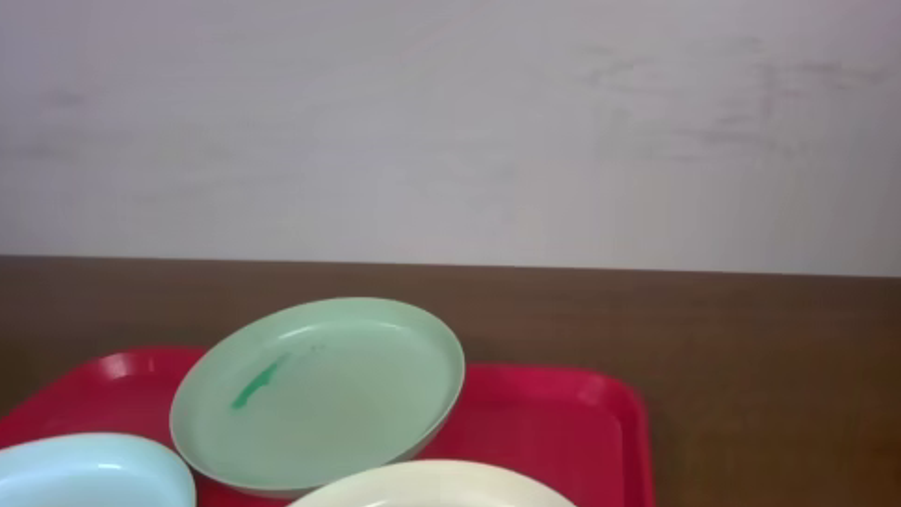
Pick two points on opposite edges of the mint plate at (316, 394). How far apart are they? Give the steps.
Real size ≈ 18.8 cm
Edges: (173, 441), (461, 345)
Apparent size = √((461 − 173)² + (441 − 345)²) = 304 px
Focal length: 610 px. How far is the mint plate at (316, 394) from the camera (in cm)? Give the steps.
Distance from the camera = focal length × real size ÷ apparent size = 610 × 18.8 ÷ 304 = 37.7 cm
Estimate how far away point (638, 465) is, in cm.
34.6
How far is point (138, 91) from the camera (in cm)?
58.5
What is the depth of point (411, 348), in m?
0.448
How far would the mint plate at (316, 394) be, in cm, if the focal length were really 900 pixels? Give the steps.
Distance from the camera = focal length × real size ÷ apparent size = 900 × 18.8 ÷ 304 = 55.7 cm
